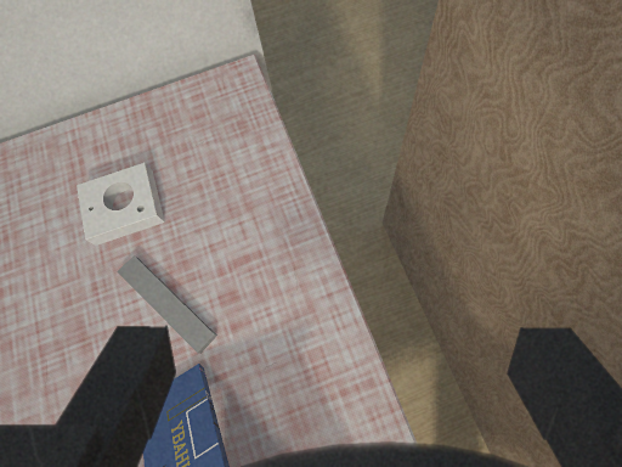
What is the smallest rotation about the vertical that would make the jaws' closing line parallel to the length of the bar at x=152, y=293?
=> 41°
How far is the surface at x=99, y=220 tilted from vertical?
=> 90°
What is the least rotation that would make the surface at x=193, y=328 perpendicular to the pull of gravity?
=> 0°
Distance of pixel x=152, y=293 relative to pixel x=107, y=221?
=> 76 mm
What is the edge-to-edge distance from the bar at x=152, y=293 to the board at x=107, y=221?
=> 25 mm
